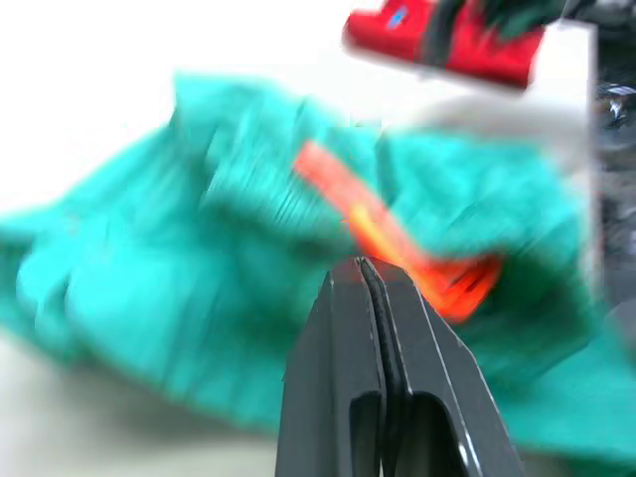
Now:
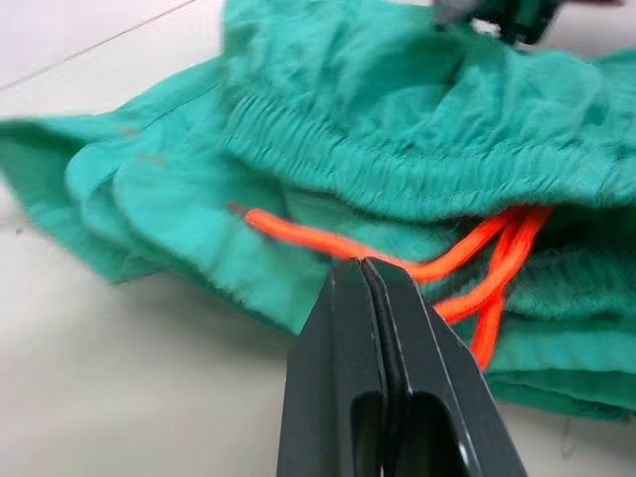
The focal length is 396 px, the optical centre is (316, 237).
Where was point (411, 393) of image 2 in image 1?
on the gripper
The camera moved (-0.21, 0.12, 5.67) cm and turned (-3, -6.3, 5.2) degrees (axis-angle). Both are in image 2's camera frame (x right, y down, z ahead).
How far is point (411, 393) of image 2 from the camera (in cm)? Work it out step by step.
In image 1: it moves with the camera, so can't triangulate
Depth by eye ≈ 5.6 cm
